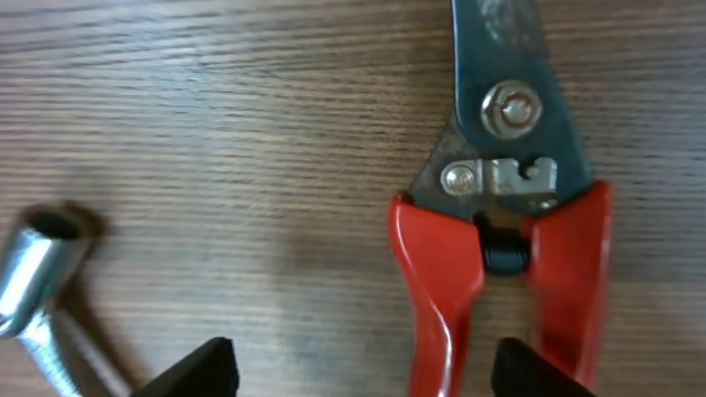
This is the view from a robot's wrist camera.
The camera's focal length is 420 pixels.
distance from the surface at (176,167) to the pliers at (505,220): 0.084 m
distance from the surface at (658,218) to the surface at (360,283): 0.079 m
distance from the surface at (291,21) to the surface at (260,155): 0.033 m
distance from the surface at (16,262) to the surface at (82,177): 0.026 m
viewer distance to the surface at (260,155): 0.109 m
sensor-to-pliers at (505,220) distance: 0.098 m
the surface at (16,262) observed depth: 0.107 m
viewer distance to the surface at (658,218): 0.104 m
